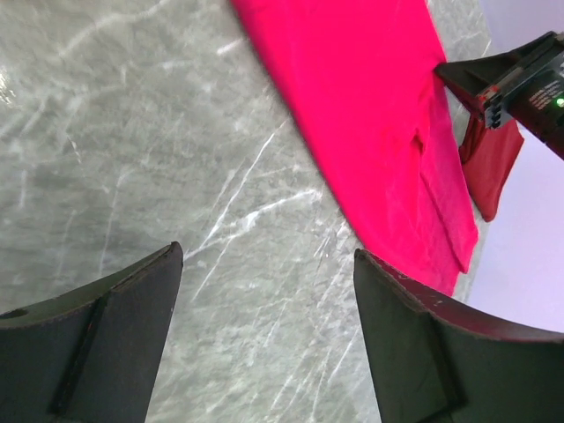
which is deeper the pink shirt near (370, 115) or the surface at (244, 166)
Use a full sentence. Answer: Between the pink shirt near (370, 115) and the surface at (244, 166), the one lying at greater depth is the pink shirt near (370, 115).
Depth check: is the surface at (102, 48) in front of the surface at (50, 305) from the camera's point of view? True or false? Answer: False.
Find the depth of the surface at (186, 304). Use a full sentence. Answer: In this image, the depth of the surface at (186, 304) is roughly 26.4 cm.
